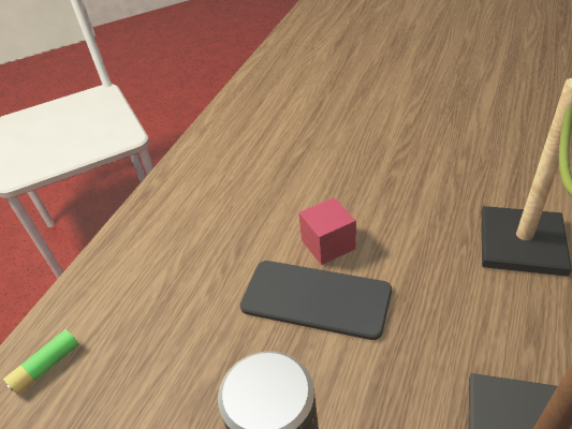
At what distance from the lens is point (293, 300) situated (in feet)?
1.780

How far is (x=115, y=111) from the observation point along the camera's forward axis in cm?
169.7

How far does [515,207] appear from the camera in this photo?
2.044 ft

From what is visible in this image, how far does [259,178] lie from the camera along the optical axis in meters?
0.707

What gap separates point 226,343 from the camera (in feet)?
1.710

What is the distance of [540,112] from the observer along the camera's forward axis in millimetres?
759

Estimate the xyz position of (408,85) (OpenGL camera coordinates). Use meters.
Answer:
(0.194, 0.204, -0.843)

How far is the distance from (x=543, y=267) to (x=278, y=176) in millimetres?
342

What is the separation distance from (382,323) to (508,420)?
0.465 feet

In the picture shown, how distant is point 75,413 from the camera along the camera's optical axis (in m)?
0.481

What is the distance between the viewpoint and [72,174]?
4.942 feet

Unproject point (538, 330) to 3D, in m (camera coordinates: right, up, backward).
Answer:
(0.245, -0.113, -0.498)

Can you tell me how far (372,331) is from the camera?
50.5 cm

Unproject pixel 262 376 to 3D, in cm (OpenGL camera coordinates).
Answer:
(-1.6, -11.2, -35.5)
